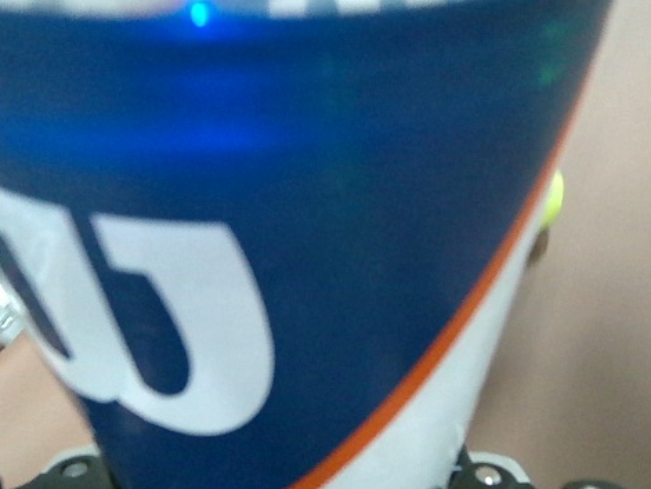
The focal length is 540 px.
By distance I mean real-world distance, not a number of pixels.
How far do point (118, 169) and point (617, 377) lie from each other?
1.290 feet

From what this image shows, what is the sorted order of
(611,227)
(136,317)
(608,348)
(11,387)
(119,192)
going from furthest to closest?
(611,227) → (11,387) → (608,348) → (136,317) → (119,192)

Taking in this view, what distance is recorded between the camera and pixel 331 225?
8.5 centimetres

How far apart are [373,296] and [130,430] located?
0.157 ft

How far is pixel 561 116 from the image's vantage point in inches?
4.38

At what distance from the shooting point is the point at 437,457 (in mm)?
106

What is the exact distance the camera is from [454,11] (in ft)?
0.244

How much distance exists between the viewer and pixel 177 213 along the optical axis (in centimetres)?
6.1

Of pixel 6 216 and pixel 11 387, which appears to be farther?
pixel 11 387

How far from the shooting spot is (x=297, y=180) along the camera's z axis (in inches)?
2.77

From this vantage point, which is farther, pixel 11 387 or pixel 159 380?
pixel 11 387

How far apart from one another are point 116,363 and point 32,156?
1.55 inches

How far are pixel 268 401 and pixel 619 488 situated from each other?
0.073 metres

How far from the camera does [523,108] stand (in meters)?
0.080

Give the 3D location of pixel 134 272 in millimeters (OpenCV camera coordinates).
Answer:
(-26, 4, 74)

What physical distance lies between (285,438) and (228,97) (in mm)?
60

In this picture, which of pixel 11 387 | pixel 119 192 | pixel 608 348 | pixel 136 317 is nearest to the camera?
pixel 119 192

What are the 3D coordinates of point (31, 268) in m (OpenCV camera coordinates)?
(-0.042, 0.003, 0.075)

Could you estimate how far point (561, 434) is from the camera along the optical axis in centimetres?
34.8

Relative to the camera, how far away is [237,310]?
0.087 meters

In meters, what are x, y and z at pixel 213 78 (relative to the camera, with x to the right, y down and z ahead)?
(-0.014, -0.020, 0.064)

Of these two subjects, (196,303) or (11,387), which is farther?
(11,387)

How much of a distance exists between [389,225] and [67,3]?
5.2cm
